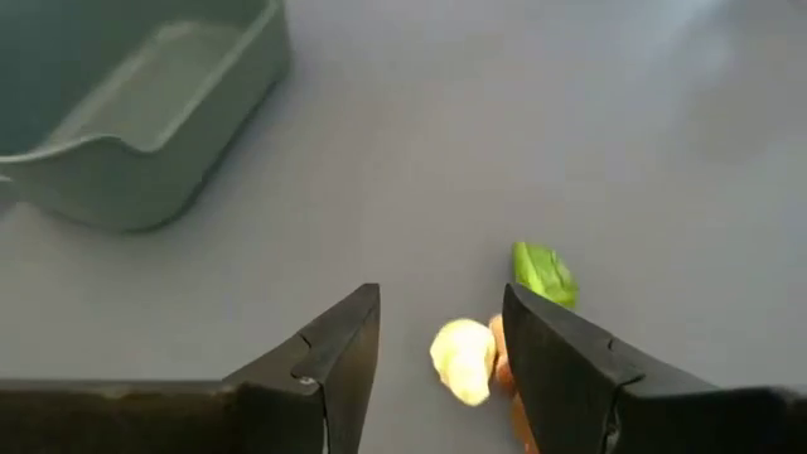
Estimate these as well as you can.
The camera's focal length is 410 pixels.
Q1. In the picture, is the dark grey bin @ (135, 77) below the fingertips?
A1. no

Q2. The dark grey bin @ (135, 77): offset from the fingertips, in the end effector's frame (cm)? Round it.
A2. left 21, up 6, forward 22

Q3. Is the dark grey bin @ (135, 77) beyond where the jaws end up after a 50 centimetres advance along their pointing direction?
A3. no

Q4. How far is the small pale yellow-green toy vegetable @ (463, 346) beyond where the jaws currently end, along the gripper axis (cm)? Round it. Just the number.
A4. 4

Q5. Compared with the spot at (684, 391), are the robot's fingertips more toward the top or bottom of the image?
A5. top

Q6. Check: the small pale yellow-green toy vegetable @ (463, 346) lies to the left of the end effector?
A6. no

